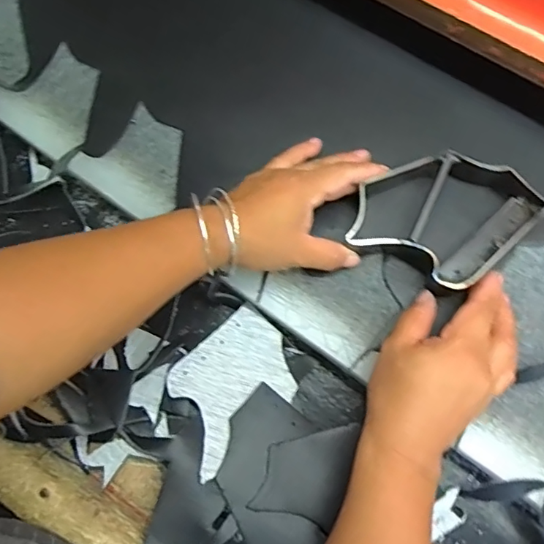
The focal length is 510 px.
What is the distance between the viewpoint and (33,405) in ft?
1.357

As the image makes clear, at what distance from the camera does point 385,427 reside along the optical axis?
1.133 ft

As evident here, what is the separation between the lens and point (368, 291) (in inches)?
16.63

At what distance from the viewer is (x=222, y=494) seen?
15.27 inches

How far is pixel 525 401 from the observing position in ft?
1.292

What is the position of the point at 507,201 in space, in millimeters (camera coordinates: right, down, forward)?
(195, -59, 427)

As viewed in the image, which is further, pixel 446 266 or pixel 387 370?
pixel 446 266

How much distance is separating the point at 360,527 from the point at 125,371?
8.38 inches

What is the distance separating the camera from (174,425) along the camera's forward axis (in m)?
0.419

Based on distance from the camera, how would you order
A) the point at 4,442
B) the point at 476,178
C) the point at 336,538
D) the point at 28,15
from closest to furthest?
1. the point at 336,538
2. the point at 4,442
3. the point at 476,178
4. the point at 28,15

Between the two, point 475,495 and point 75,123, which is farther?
point 75,123

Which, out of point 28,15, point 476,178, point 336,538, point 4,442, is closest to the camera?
point 336,538

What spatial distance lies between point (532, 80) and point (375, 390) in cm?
27.1

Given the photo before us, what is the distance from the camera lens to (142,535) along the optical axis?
378 millimetres

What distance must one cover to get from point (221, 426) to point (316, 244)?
16.5cm

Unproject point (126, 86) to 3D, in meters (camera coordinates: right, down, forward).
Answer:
(-0.134, -0.171, 0.473)

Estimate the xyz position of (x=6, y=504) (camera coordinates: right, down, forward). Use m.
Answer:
(-0.189, 0.166, 0.367)

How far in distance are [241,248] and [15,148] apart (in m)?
0.271

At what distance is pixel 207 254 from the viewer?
1.196 ft

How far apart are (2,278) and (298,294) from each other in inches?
8.57

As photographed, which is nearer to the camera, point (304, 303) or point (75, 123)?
point (304, 303)

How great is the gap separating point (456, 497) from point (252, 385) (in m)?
0.182

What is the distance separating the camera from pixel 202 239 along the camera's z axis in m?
0.359
